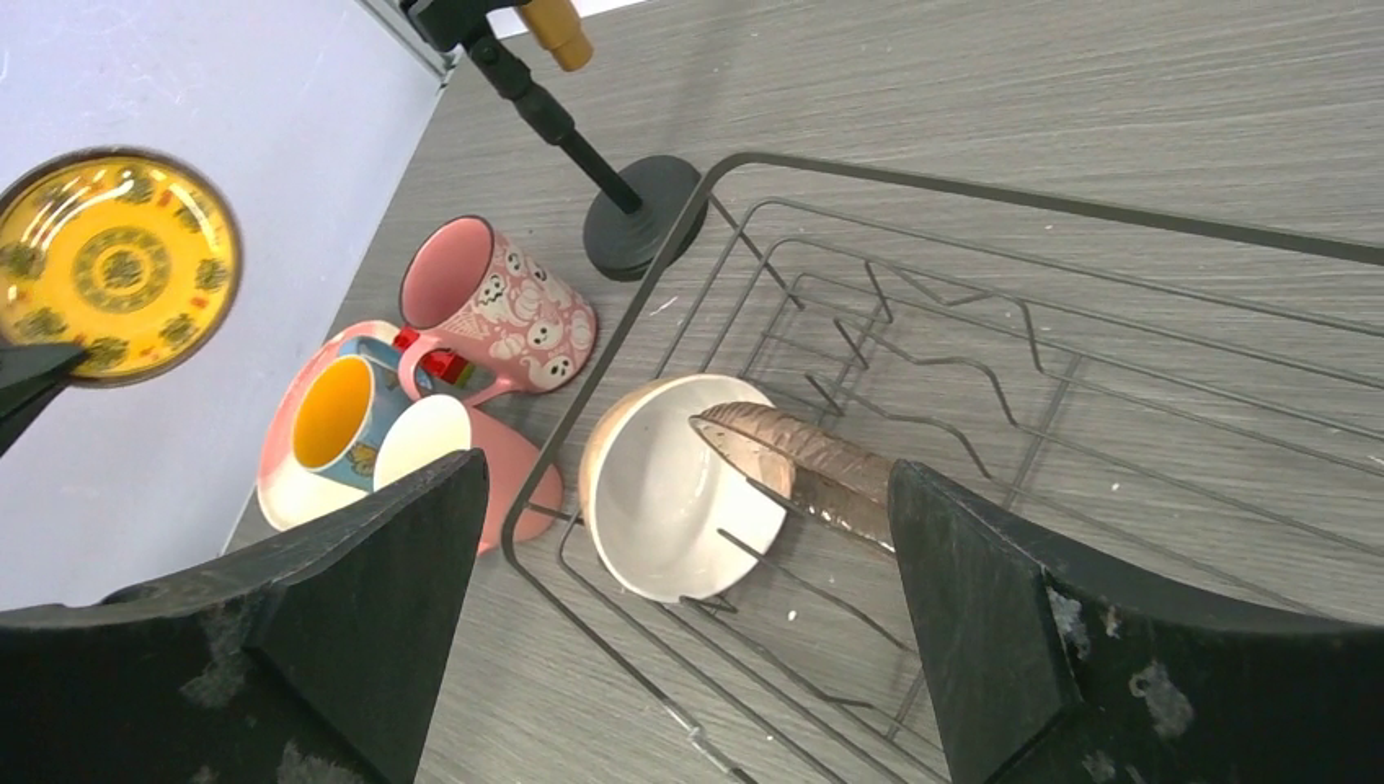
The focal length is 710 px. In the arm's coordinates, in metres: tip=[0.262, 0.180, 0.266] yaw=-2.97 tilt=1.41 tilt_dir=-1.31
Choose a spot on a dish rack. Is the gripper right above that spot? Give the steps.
Dish rack: at (1136, 387)
Where the gripper would land: (948, 645)
Gap right in the picture ≈ 0.111 m
Gap up in the picture ≈ 0.112 m
Picture right, in the arm's axes = (cos(yaw), sin(yaw)) = (cos(-2.97), sin(-2.97)) = (-0.985, -0.171)
Picture up, in the arm's axes = (-sin(yaw), cos(yaw)) = (0.171, -0.985)
Move = gap right * picture right + gap up * picture up = 0.111 * (-0.985, -0.171) + 0.112 * (0.171, -0.985) = (-0.090, -0.129) m
New position = tip + move = (0.262, 0.180) + (-0.090, -0.129) = (0.172, 0.051) m
Length of the move = sqrt((-0.090)^2 + (-0.129)^2) = 0.157 m
Lined up (within 0.02 m)? 0.157 >= 0.02, so no
